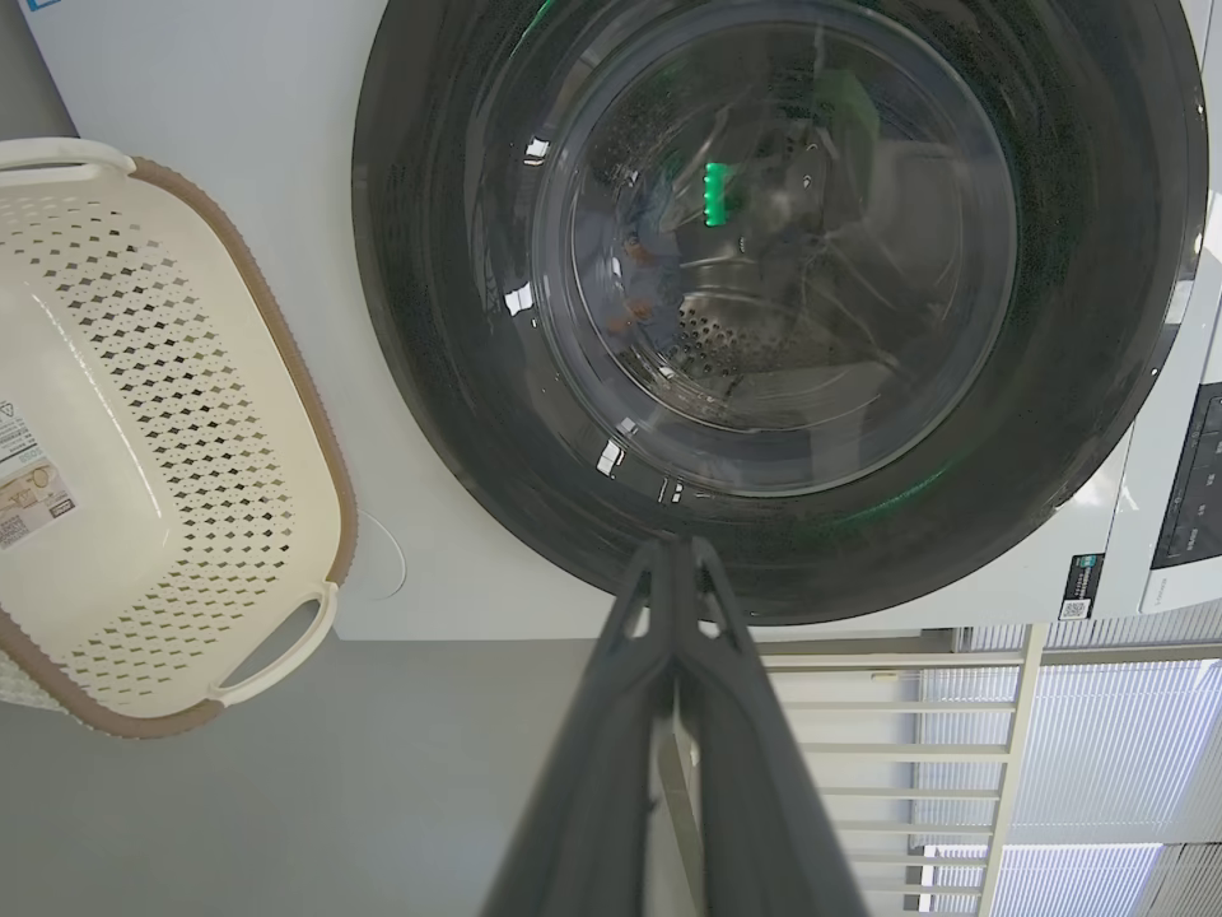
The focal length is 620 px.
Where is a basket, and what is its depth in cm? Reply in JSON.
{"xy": [171, 383], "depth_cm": 41.6}
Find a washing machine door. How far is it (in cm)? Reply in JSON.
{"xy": [770, 255], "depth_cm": 40.8}
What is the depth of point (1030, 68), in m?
0.30
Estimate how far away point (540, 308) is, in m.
0.40
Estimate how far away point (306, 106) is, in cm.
35.3
